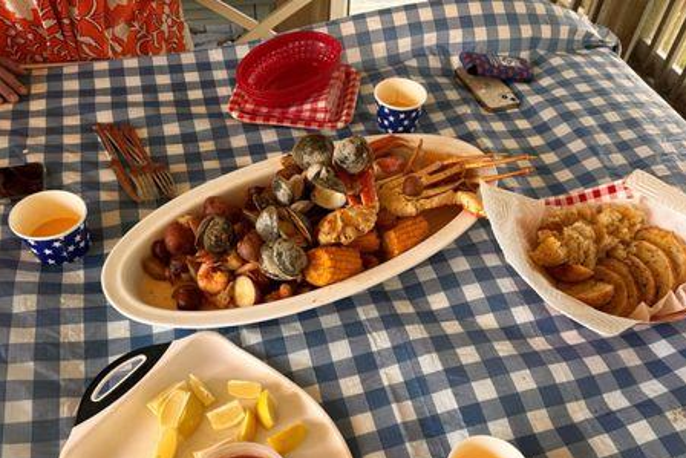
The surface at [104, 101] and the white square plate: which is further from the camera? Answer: the surface at [104, 101]
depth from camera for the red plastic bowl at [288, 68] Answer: 40.1 inches
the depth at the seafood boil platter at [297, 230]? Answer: 29.1 inches
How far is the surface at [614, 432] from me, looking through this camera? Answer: 27.0 inches
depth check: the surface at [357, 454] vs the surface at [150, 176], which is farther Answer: the surface at [150, 176]
